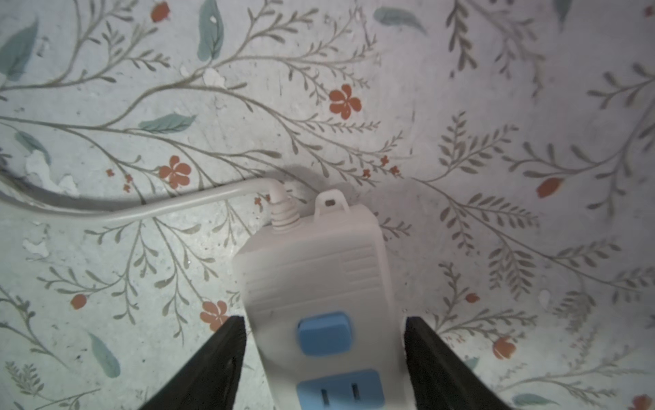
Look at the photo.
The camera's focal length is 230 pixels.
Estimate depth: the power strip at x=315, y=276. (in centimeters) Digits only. 8.1
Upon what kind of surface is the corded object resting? A pale, floral-patterned surface
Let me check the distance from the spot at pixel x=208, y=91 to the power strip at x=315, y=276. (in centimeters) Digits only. 9.4
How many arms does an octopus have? Eight arms
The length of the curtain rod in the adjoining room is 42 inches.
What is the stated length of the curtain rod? The curtain rod is 42 inches long.
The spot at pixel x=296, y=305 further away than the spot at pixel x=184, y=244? No.
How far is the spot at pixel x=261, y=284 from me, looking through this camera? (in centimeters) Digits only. 8.3
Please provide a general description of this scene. A white device with a cord and blue parts on its face lies on a pale surface with a floral pattern. Two dark gripper fingers are positioned on either side of it at the bottom of the view. The pattern consists of leafy vines and small reddish flowers.
